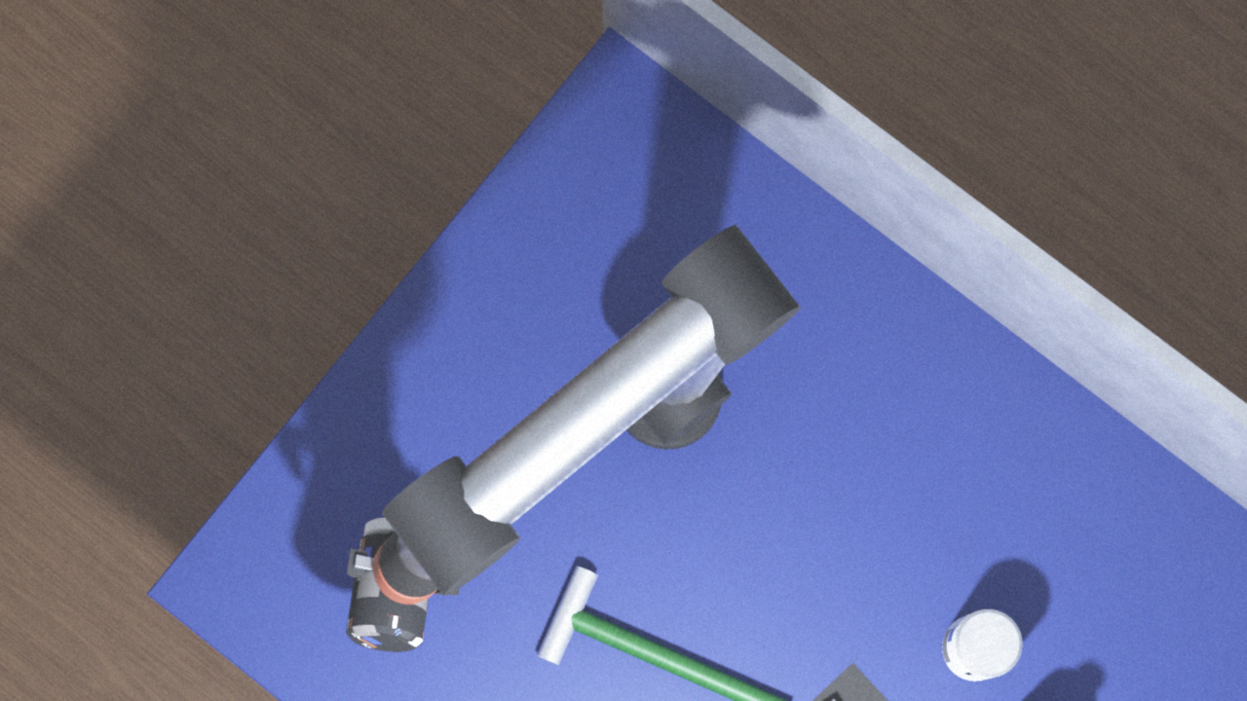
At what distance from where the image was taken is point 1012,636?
2759mm

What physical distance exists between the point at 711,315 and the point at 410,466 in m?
0.562

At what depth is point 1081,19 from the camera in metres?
3.735

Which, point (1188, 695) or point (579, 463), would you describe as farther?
point (1188, 695)

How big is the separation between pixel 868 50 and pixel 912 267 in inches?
33.78

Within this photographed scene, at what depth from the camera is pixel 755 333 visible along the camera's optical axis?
245.4 centimetres

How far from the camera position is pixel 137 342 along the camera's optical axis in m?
3.636

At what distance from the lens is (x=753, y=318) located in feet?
8.057

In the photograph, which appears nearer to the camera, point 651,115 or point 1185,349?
point 651,115

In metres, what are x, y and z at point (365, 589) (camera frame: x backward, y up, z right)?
(-2.684, -0.255, -0.274)

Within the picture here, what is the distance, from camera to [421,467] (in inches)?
113.86

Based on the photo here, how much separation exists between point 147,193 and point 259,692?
0.744 meters

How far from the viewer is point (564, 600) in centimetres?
284.6

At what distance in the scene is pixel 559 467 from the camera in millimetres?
2484

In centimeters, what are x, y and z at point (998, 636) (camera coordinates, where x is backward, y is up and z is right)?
(-275.8, -31.3, 41.0)

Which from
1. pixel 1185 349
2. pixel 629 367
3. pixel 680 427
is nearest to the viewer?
pixel 629 367

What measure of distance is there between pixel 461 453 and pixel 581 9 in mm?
1047

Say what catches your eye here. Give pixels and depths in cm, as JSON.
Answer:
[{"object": "can", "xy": [982, 645], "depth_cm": 275.6}]
